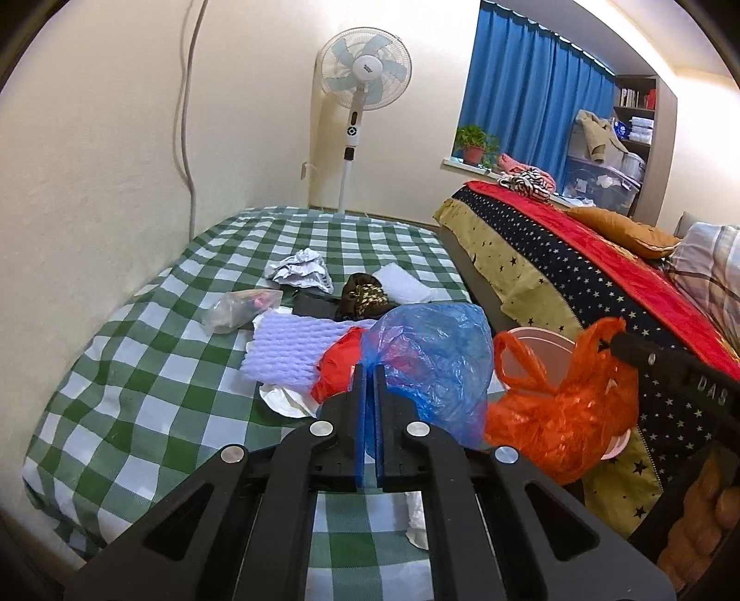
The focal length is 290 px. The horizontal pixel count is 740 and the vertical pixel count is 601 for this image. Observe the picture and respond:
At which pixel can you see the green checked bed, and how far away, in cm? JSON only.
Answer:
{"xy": [139, 370], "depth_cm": 19.1}

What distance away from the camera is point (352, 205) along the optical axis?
5.341 ft

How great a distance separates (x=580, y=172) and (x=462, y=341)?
8.857 feet

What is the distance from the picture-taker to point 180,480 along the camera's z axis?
0.441 feet

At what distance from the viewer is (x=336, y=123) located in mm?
1367

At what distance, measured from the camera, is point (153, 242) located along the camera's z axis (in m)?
0.312

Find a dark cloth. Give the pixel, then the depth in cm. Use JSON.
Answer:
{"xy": [366, 296], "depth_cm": 31.2}

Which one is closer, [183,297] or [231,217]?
[183,297]

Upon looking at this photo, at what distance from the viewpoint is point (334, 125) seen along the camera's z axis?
137.2cm

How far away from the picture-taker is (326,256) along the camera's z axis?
0.475 meters

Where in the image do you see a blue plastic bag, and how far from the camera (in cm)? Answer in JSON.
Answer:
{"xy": [435, 365], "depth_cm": 12.3}

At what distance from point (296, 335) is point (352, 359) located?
65 mm

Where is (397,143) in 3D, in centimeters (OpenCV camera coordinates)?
(15.5, -90.1, 143.3)

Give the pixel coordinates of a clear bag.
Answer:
(241, 310)

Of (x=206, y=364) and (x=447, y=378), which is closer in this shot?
(x=447, y=378)

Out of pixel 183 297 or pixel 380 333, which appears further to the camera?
pixel 183 297

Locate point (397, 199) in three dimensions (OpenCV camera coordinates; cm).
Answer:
(16.2, -61.2, 162.9)

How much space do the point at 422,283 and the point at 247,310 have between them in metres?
0.266

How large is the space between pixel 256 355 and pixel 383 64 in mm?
1325

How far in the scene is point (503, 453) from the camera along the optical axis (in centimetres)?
6.4

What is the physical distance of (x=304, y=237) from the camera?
541mm
